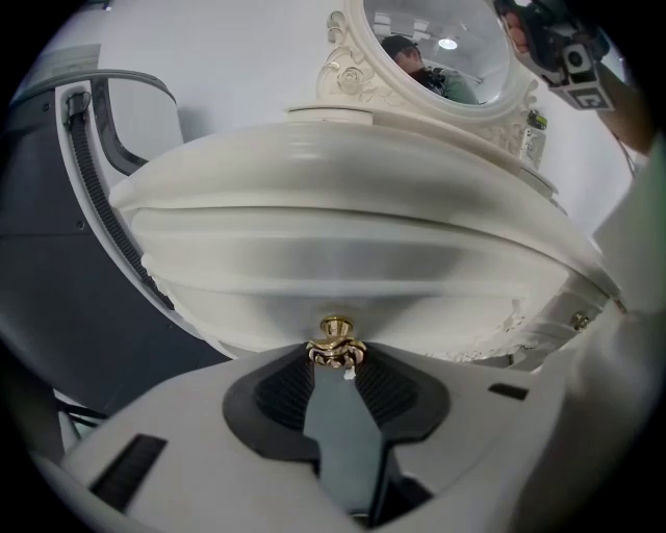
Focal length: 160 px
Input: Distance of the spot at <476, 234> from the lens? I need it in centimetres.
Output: Roughly 6.3 cm
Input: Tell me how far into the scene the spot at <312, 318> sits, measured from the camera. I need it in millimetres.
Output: Roughly 94 mm
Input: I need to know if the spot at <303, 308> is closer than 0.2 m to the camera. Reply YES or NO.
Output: YES
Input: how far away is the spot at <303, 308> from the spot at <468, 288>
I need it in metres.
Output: Roughly 0.100 m
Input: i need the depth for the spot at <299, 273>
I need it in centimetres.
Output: Roughly 7.5 cm
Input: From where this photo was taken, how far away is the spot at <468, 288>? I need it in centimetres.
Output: Roughly 7.6 cm
